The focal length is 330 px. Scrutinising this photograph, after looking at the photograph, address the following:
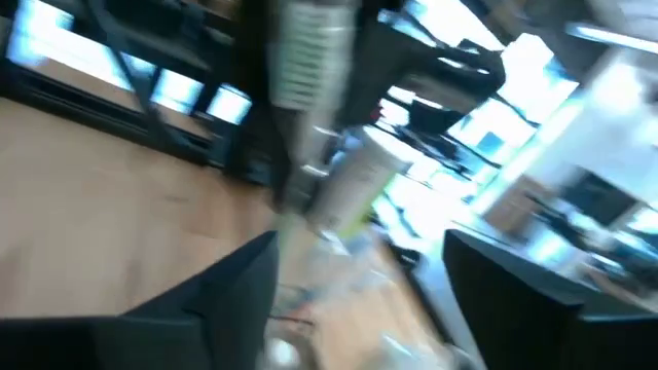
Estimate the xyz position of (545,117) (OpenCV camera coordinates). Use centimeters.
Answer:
(267.4, -85.3, 421.2)

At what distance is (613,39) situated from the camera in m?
3.69

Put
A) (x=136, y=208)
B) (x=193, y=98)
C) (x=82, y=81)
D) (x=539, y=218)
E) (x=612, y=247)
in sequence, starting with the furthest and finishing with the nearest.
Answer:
(x=539, y=218), (x=612, y=247), (x=193, y=98), (x=82, y=81), (x=136, y=208)

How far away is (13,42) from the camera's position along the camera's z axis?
443mm

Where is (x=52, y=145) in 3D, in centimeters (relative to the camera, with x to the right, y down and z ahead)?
(-37.3, -5.2, 43.6)

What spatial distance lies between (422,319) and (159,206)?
48.8cm

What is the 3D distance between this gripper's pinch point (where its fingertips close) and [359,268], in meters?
0.55

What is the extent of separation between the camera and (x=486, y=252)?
3.38 inches

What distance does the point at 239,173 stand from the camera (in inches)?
24.85

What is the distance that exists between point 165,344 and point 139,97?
56.2 centimetres

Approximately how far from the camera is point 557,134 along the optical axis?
419.3 cm

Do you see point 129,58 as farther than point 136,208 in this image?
Yes

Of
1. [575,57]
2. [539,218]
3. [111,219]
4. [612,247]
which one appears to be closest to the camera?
[111,219]

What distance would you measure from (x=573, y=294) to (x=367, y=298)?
1.763 ft

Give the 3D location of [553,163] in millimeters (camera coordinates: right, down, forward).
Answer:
(2885, -274, 4373)

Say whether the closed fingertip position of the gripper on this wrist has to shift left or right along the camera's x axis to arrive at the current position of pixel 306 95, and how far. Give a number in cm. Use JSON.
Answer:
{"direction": "left", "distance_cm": 2.1}

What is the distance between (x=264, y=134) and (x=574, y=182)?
12.578 feet

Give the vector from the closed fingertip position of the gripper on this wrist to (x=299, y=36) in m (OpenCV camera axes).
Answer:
(-0.024, -0.074, 0.016)

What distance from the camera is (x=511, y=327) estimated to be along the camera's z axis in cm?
7.3

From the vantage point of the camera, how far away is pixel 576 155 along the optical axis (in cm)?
428.8

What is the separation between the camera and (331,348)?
0.43 meters

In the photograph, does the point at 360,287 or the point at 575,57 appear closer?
the point at 360,287

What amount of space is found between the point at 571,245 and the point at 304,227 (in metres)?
3.42

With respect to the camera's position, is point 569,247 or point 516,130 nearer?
point 569,247

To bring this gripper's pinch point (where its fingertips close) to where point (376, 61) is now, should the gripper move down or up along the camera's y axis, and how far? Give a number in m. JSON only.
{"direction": "up", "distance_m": 0.071}

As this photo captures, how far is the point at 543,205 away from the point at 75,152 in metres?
3.86

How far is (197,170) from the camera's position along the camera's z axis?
0.58 m
